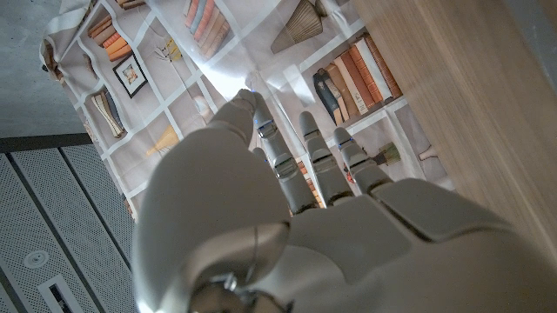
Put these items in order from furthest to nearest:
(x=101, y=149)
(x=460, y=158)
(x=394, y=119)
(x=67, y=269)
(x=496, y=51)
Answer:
(x=67, y=269), (x=101, y=149), (x=394, y=119), (x=460, y=158), (x=496, y=51)

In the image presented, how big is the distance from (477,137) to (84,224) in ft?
5.428

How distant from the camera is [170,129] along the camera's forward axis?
0.585 m

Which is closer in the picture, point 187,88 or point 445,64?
point 445,64

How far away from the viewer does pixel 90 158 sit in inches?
51.44

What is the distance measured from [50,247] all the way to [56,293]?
8.13 inches

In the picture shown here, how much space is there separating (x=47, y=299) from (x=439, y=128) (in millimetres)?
1560

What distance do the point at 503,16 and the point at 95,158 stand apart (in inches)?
72.56

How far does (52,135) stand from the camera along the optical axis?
119.9 centimetres

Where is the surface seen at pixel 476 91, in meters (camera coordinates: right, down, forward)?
(0.222, -0.070, 0.212)

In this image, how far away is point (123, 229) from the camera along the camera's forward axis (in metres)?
1.268

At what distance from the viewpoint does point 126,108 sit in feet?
2.076

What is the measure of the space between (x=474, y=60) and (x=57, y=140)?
1848 millimetres

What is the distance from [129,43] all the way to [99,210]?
1084 millimetres

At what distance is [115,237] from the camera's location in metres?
1.211

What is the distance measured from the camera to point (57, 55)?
0.688m

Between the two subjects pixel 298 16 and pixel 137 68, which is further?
pixel 137 68

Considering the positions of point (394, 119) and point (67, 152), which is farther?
point (67, 152)

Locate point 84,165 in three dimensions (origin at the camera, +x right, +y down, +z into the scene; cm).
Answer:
(-123.4, 2.5, 126.4)

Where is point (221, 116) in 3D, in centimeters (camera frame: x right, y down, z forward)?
(-2.6, -2.1, 9.7)

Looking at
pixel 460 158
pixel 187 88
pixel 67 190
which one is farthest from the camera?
pixel 67 190

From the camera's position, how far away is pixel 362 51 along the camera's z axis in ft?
1.339

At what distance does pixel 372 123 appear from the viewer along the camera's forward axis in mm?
419
